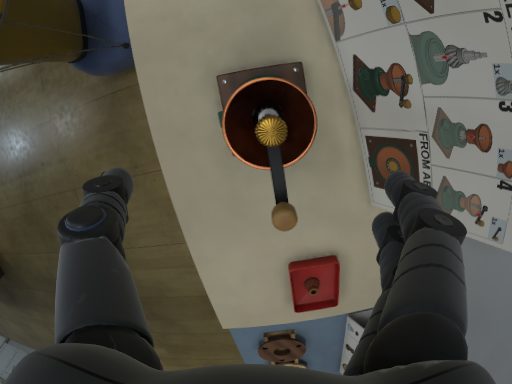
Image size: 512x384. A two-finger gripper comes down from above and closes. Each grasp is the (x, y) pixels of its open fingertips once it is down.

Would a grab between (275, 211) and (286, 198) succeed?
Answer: No

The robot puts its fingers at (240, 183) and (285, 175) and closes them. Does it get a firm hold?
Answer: No

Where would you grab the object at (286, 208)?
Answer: [[261, 210], [304, 203]]

